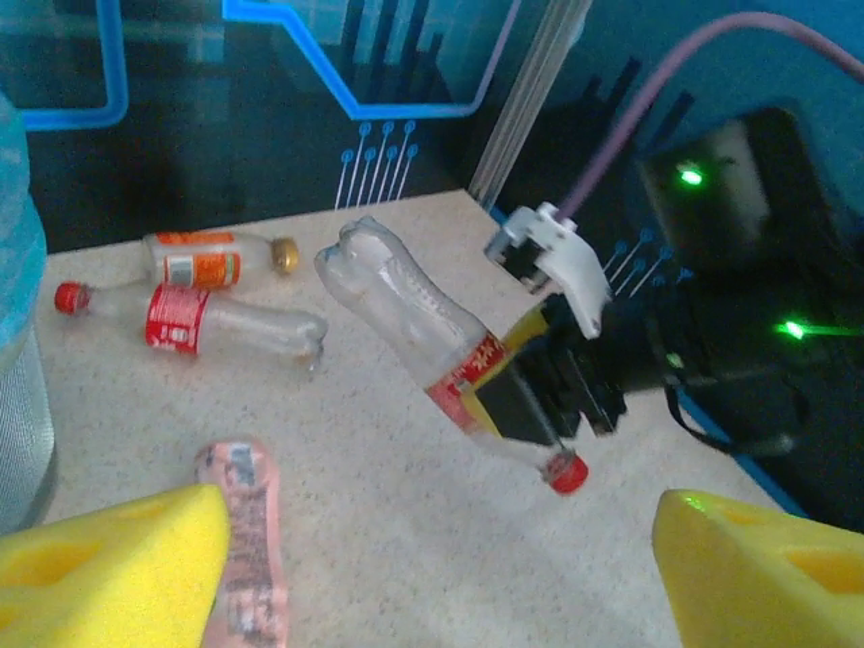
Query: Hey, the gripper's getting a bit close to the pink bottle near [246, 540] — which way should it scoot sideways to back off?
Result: right
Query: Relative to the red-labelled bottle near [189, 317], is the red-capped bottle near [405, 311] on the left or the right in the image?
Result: right
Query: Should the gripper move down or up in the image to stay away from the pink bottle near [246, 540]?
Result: up
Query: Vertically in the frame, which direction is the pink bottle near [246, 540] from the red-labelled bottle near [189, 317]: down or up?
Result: down
